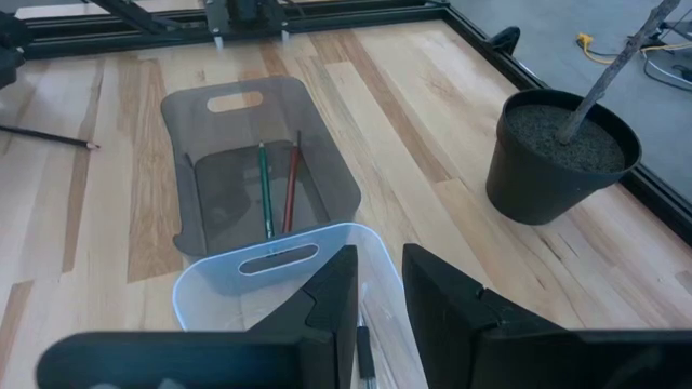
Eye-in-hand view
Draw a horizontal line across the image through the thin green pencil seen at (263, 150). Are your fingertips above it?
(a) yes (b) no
(b)
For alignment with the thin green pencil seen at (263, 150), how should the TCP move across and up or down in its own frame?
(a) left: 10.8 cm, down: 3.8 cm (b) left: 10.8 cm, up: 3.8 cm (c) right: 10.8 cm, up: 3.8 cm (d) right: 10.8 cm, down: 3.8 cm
(a)
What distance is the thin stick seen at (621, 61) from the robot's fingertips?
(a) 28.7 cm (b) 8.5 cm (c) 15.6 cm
(a)
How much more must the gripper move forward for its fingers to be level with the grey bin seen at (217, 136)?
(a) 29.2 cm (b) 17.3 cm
(a)
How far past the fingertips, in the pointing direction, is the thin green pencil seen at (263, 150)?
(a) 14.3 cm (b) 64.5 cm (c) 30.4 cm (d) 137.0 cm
(c)
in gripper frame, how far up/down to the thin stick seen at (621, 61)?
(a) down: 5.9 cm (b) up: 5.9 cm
(b)
